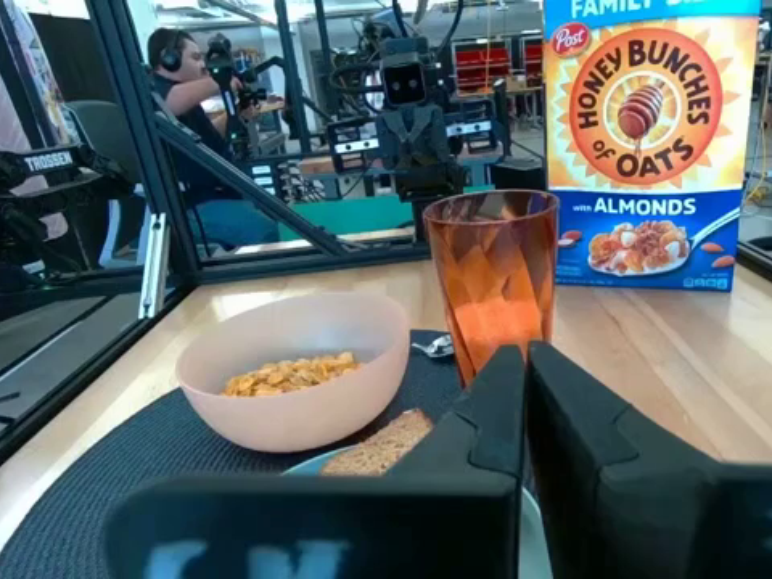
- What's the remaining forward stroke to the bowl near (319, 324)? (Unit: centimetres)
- 34.2 centimetres
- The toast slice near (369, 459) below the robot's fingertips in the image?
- yes
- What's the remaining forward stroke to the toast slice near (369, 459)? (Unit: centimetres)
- 16.1 centimetres
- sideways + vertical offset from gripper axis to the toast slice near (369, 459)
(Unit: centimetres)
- left by 6.5 centimetres, down by 15.3 centimetres
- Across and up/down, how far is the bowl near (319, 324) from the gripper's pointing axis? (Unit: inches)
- left by 5.5 inches, down by 5.8 inches
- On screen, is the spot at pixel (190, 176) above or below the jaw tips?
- above
